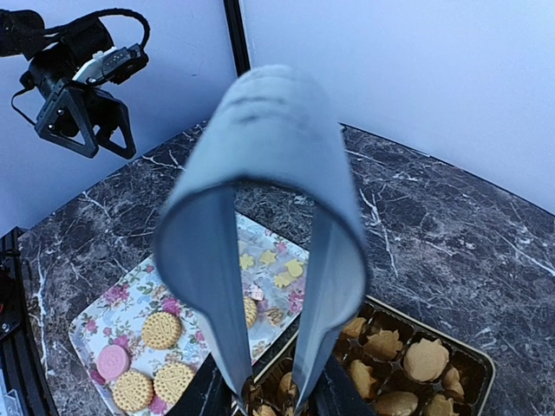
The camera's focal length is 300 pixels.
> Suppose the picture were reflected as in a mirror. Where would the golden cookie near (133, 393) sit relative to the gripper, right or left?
right
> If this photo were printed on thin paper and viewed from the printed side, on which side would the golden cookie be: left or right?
left
